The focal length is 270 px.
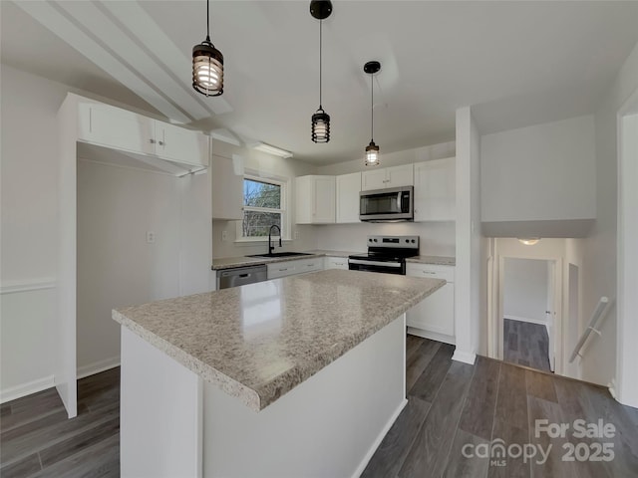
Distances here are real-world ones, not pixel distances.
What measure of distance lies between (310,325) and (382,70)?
1975 millimetres

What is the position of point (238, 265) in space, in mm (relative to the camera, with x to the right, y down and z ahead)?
(-847, 279, 2873)

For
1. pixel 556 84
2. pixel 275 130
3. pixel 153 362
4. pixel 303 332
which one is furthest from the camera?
pixel 275 130

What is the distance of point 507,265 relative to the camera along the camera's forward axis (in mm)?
6562

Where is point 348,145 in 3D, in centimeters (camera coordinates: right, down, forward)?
(41, -129, 377)

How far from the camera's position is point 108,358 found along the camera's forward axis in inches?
98.9

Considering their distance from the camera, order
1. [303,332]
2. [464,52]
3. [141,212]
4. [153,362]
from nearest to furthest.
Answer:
[303,332]
[153,362]
[464,52]
[141,212]

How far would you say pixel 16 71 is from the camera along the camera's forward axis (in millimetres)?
2020

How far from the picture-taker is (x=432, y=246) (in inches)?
149

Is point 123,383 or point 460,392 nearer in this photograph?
point 123,383

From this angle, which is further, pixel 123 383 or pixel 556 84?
pixel 556 84

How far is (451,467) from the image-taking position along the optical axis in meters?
1.47

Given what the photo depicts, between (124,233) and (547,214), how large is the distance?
4.45 m

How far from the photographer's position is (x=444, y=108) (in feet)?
8.68

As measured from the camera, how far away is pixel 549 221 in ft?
10.0

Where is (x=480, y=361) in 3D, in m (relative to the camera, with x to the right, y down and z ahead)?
(1.57, 1.19, 2.64)

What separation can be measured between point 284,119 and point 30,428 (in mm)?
3126

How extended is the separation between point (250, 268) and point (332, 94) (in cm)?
192

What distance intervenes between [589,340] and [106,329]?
4836 mm

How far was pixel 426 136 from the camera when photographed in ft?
11.3

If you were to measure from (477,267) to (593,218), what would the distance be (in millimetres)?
1198

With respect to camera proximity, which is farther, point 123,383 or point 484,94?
point 484,94

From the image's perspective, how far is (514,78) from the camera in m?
2.12
